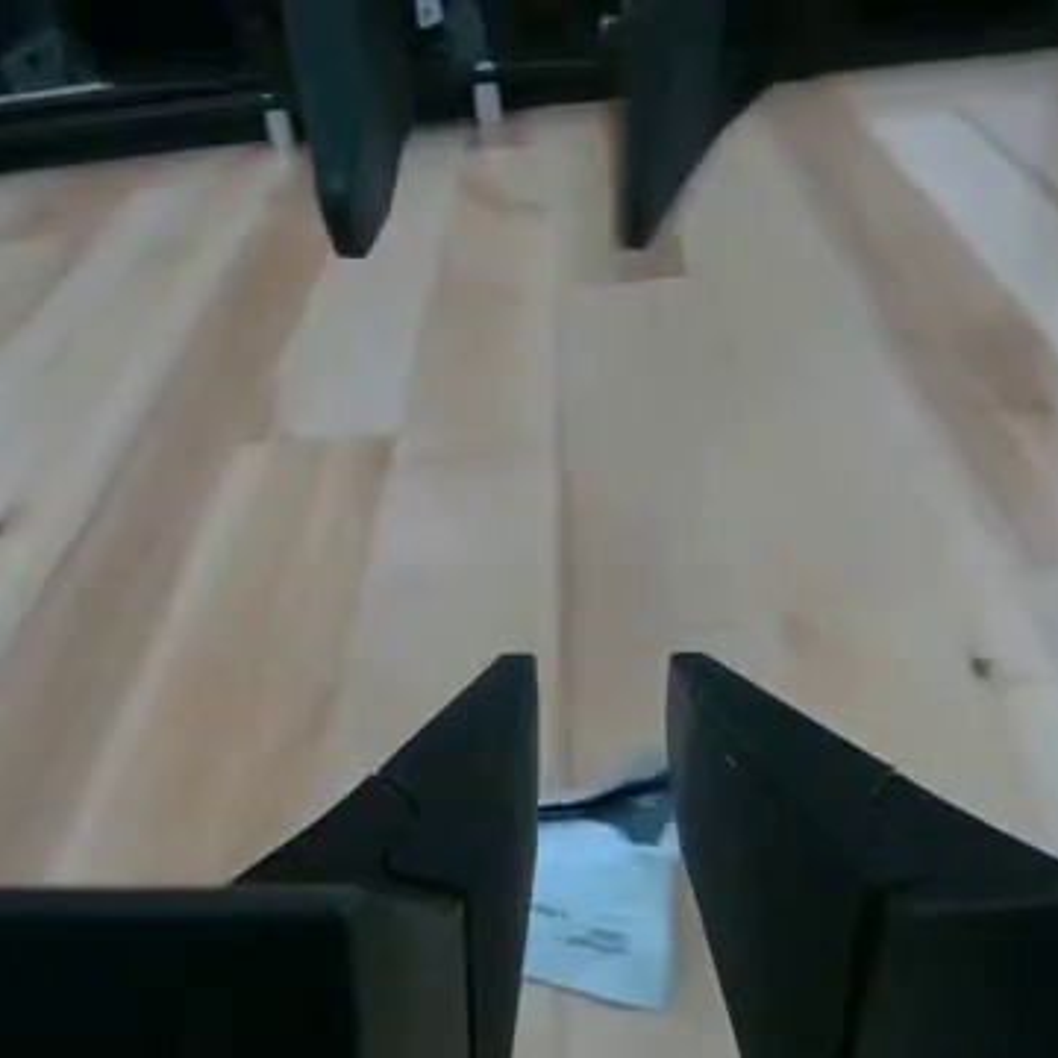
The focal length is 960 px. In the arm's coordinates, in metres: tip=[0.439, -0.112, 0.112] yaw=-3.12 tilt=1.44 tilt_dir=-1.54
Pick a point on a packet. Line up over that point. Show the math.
Packet: pixel (601, 900)
Where the gripper would land: (623, 1002)
Error right in the image ≈ -0.002 m
Error up in the image ≈ 0.016 m
Image right, in the arm's axes = (cos(yaw), sin(yaw)) = (cos(-3.12), sin(-3.12)) = (-1.000, -0.022)
Image up, in the arm's axes = (-sin(yaw), cos(yaw)) = (0.022, -1.000)
Move = error right · image right + error up · image up = -0.002 · (-1.000, -0.022) + 0.016 · (0.022, -1.000) = (0.002, -0.016) m
Target = tip + move = (0.439, -0.112) + (0.002, -0.016) = (0.441, -0.128) m
Length of the move = √(0.002² + (-0.016)²) = 0.016 m
Lined up already (within 0.02 m)? 0.016 < 0.02, so yes
